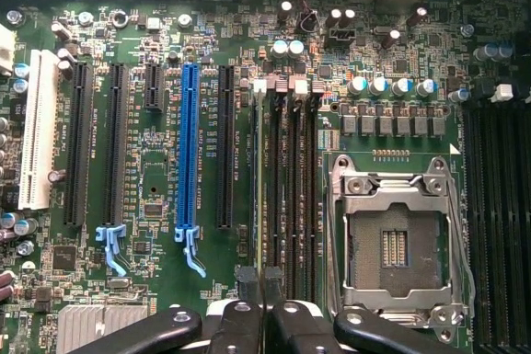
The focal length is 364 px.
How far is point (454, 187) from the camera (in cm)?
21.0
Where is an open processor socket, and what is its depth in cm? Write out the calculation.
Position in the image: (394, 246)
Endpoints: (327, 246), (464, 250)
Size in pixels = sqrt((464 - 327)**2 + (250 - 246)**2) = 137 px
Real size ~ 7.9 cm
Depth = focal length * real size / size in pixels = 364 * 7.9 / 137 = 21.0 cm
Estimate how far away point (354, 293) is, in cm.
19.7
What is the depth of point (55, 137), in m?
0.206
